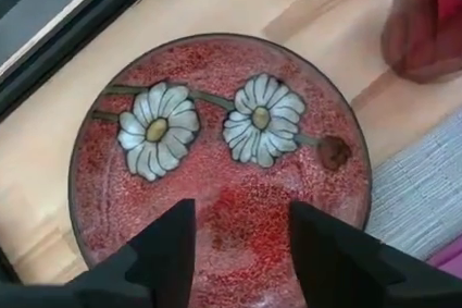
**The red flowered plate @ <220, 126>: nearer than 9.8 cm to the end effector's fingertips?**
no

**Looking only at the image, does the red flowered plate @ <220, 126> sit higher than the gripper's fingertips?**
yes

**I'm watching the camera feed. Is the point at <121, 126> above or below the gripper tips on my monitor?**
above

